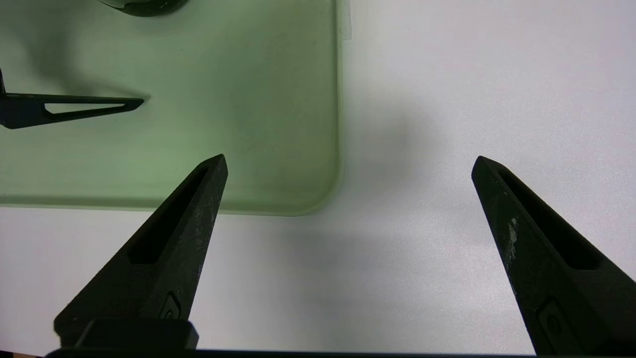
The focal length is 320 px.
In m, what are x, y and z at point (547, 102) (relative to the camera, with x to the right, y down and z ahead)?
(0.130, -0.045, 0.182)

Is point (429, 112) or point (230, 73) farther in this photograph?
point (230, 73)

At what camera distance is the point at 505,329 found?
0.202 metres

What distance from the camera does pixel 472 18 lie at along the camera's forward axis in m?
0.185

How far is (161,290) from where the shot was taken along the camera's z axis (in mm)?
70

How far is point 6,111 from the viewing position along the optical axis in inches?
6.89

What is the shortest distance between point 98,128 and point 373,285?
0.237 meters

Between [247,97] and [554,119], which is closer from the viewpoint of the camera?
[554,119]

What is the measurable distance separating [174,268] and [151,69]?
0.669 feet

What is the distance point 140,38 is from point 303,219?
174 mm

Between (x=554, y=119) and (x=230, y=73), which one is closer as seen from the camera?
(x=554, y=119)

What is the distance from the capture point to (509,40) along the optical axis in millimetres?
183

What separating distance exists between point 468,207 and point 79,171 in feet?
0.956

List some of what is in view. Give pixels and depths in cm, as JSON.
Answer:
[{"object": "tray", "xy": [224, 60], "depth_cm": 21.8}]

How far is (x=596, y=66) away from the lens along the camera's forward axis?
0.175 m

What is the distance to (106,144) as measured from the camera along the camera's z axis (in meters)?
0.247

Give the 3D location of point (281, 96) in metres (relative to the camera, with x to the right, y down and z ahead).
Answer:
(-0.026, -0.056, 0.213)

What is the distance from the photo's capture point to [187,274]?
8.4 cm
